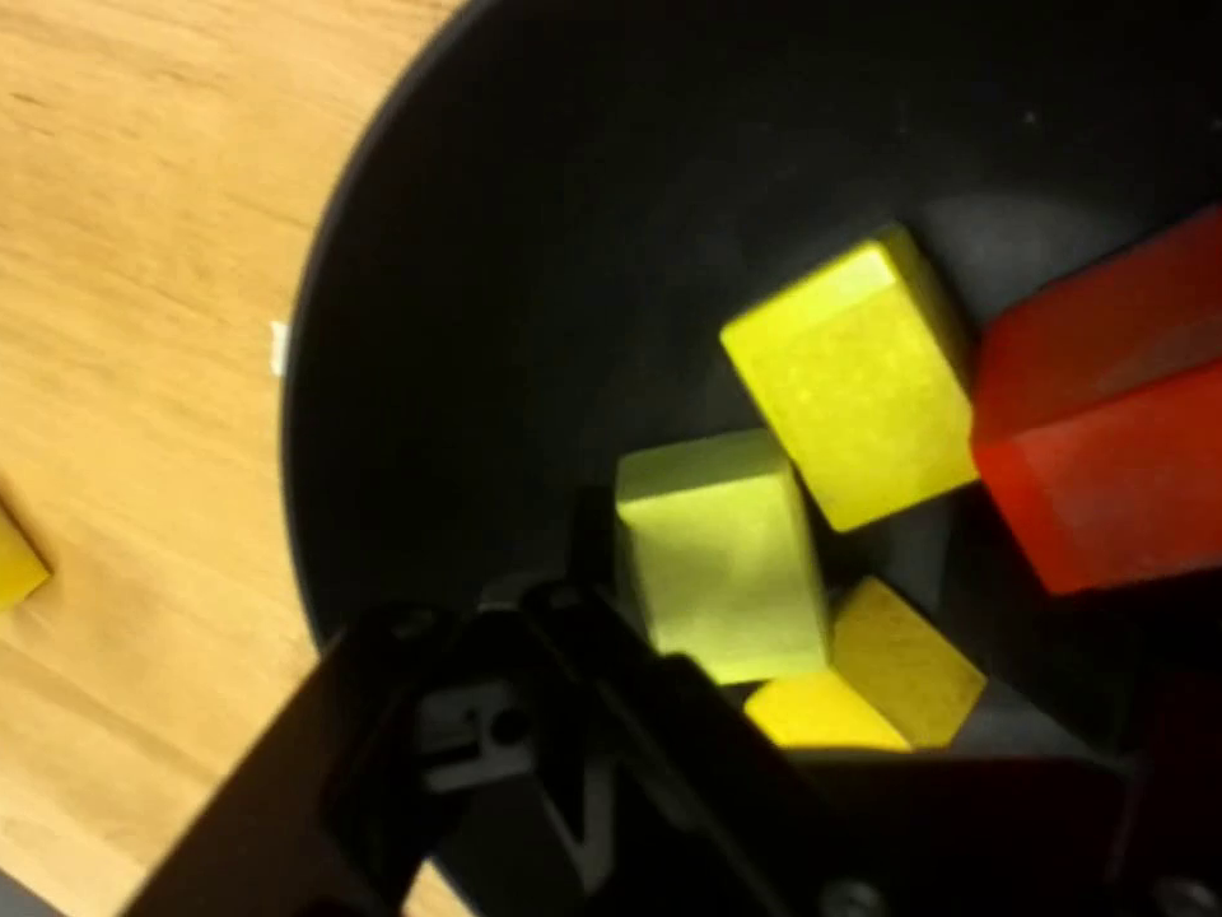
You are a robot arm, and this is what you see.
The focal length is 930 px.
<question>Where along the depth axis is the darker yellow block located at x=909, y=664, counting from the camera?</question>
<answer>16.4 cm.</answer>
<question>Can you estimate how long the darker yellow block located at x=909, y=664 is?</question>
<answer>2.9 cm.</answer>
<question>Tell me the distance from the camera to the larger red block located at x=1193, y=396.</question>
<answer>10.2 cm.</answer>
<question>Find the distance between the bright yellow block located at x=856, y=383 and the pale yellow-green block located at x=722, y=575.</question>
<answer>3.8 cm.</answer>
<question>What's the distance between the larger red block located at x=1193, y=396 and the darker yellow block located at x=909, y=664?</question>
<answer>7.6 cm.</answer>
